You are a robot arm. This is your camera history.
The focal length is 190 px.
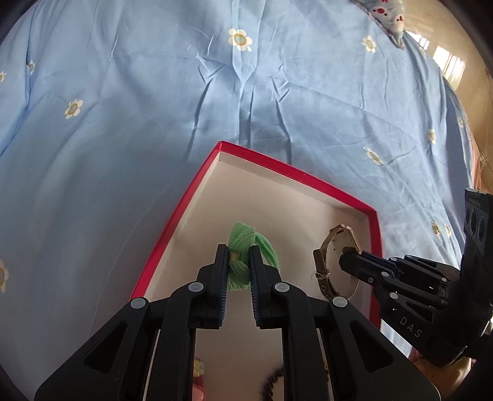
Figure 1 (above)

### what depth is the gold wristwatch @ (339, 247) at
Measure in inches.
About 5.8in.

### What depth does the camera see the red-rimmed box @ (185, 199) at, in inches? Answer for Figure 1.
About 5.8in.

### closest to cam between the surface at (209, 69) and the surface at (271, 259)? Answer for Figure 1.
The surface at (271, 259).

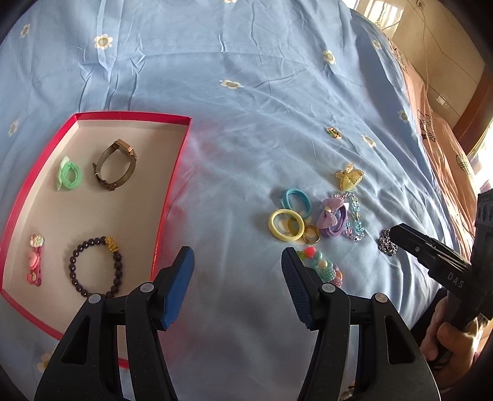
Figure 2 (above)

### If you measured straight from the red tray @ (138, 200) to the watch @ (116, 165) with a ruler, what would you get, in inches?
About 2.6in.

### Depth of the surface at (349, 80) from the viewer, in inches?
About 16.2in.

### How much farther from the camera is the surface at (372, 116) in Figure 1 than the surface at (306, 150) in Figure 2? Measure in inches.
2.0in.

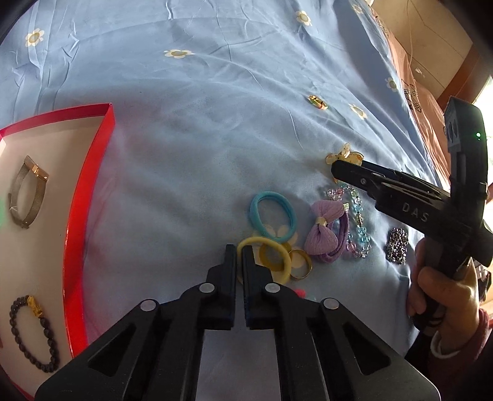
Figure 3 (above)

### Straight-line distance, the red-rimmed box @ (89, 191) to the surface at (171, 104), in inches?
About 4.5in.

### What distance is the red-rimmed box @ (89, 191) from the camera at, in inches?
About 4.3in.

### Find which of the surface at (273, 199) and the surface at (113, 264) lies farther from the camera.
The surface at (273, 199).

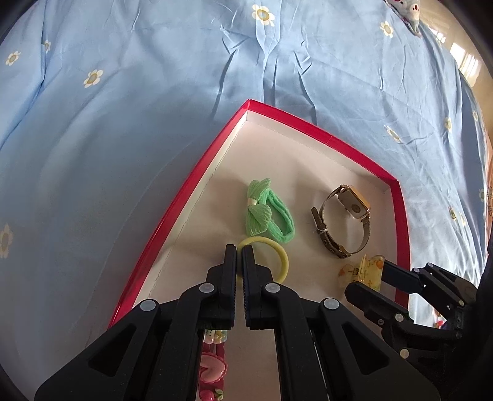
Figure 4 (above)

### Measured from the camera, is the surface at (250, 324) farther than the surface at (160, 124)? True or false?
False.

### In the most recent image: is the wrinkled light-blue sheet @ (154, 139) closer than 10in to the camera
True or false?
True.

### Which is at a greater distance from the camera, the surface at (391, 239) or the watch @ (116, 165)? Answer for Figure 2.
The watch @ (116, 165).

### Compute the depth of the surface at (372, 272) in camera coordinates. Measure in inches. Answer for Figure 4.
About 4.5in.

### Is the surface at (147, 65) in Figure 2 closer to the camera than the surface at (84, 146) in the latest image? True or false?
False.

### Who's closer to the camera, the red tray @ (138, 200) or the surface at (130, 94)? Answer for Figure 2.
The red tray @ (138, 200).

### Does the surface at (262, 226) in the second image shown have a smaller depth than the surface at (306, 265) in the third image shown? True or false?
False.

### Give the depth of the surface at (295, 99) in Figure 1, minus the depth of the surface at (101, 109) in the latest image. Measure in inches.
4.0in.

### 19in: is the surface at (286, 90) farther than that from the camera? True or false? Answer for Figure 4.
False.

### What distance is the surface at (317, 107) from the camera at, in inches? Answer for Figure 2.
About 14.3in.

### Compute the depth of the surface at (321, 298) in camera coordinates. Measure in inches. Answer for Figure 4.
About 4.7in.

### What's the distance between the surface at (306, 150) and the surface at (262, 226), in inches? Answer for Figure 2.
About 5.7in.

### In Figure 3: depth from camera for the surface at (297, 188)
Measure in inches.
About 6.1in.

